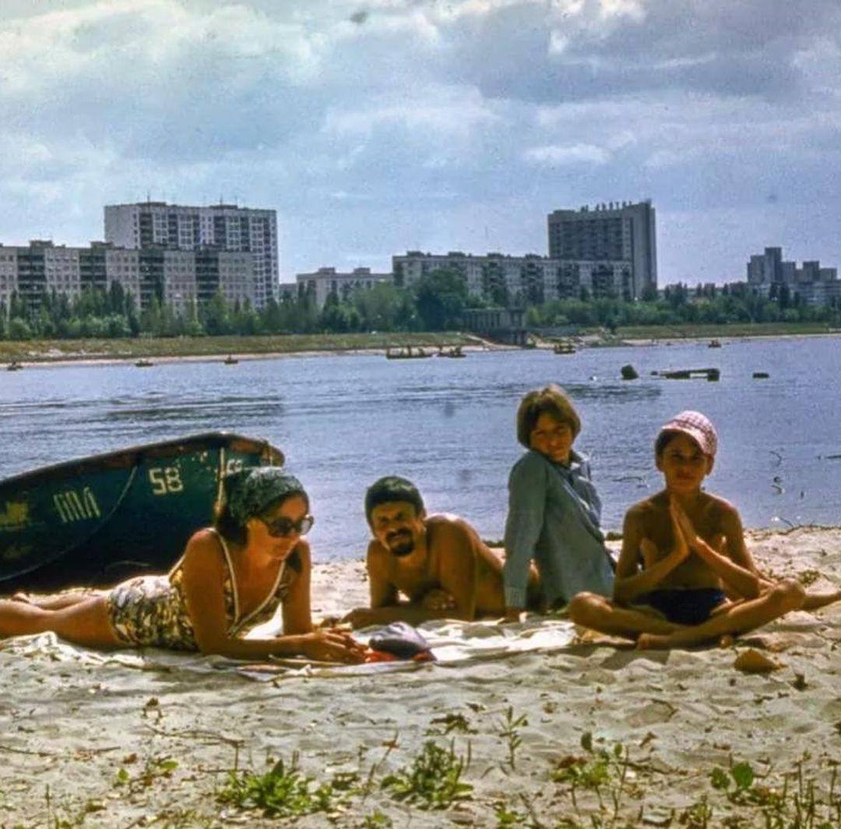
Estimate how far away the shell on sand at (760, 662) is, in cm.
604.3
